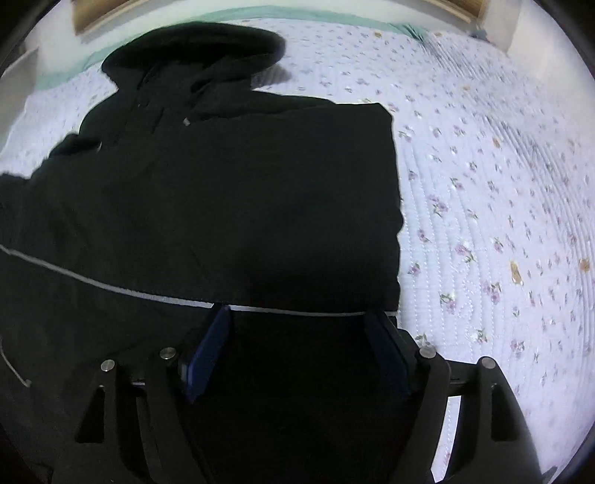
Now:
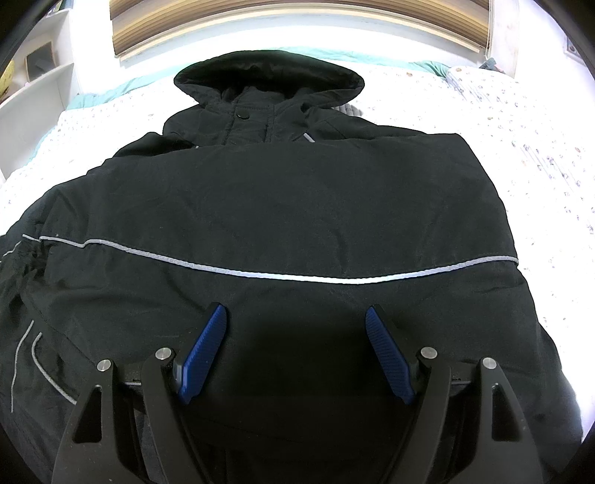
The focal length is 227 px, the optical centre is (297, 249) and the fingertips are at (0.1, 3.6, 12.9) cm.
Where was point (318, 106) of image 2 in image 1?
[220, 79]
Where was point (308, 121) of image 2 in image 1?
[199, 101]
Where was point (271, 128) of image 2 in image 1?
[165, 113]
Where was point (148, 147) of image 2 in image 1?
[67, 149]
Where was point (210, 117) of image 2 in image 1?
[115, 110]
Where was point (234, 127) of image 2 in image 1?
[130, 118]
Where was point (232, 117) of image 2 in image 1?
[132, 107]
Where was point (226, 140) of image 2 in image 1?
[118, 137]
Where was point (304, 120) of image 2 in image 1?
[195, 100]
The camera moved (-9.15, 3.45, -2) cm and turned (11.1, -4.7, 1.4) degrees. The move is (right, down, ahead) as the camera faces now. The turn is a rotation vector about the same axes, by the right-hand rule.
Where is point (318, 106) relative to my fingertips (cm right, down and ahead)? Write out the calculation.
In image 1: (220, 79)
Lens distortion: too large to triangulate
Depth by eye: about 23.2 cm
Right of the camera: about 2.5 cm
Down from the camera: about -17.1 cm
From the fingertips = (right, down, depth) - fingertips = (2.5, -17.1, 23.2) - (0.1, 3.6, 12.9) = (2.4, -20.7, 10.3) cm
Between the fingers? no
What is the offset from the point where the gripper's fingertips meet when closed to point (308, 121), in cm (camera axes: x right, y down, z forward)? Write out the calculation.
In image 1: (199, 101)
Lens distortion: too large to triangulate
Depth by eye: about 20.9 cm
Right of the camera: about 1.2 cm
Down from the camera: about -13.3 cm
From the fingertips = (right, down, depth) - fingertips = (1.2, -13.3, 20.9) - (0.1, 3.6, 12.9) = (1.1, -16.9, 8.0) cm
Between the fingers? no
